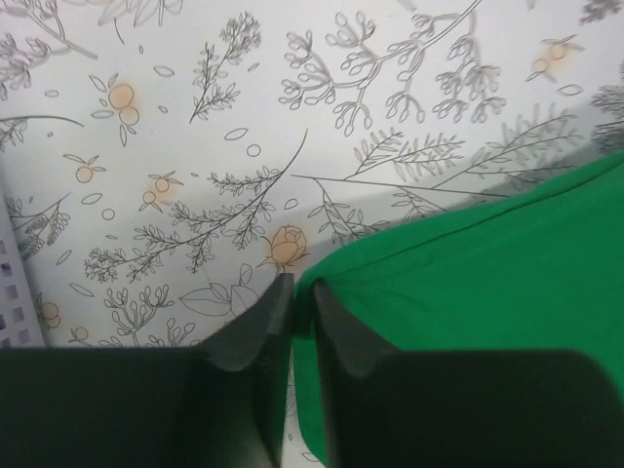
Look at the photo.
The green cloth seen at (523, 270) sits 0.102 meters from the gripper's fingertips.
